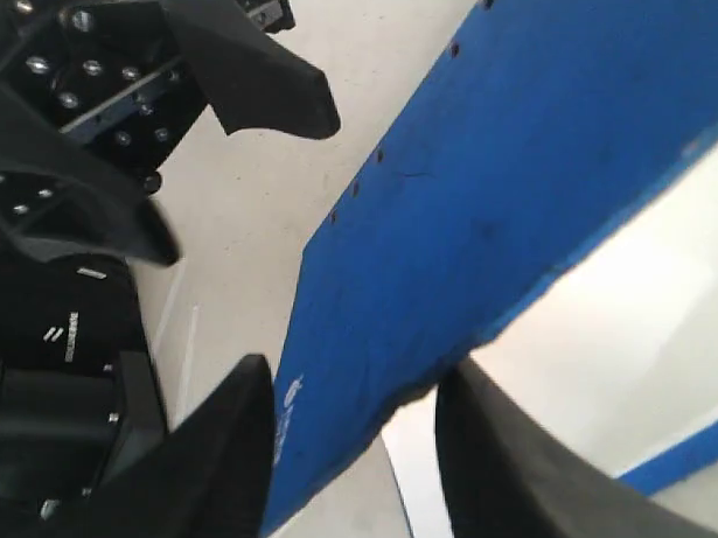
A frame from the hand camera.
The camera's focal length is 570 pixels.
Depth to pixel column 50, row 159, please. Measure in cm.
Maybe 14.5 centimeters.
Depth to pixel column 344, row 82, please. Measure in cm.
Maybe 31.9 centimeters.
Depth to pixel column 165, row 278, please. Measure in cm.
Maybe 56.8 centimeters.
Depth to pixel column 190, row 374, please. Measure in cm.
Maybe 44.8 centimeters.
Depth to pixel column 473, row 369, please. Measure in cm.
Maybe 10.8 centimeters.
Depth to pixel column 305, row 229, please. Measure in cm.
Maybe 32.7 centimeters.
